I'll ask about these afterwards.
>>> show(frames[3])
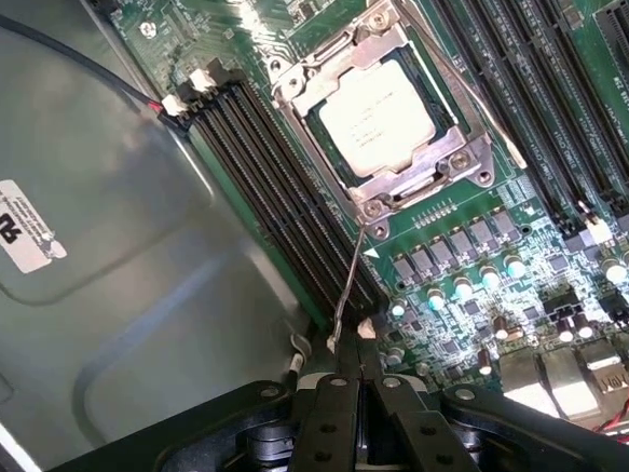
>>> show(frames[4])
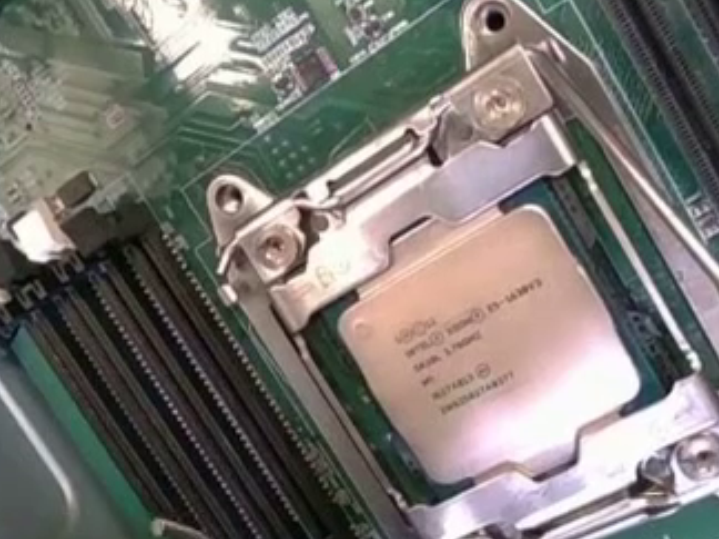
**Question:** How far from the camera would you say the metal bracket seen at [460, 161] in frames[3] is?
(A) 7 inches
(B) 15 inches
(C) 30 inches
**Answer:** (A)

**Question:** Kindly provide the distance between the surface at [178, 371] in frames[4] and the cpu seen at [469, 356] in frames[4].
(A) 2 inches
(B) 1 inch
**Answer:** (A)

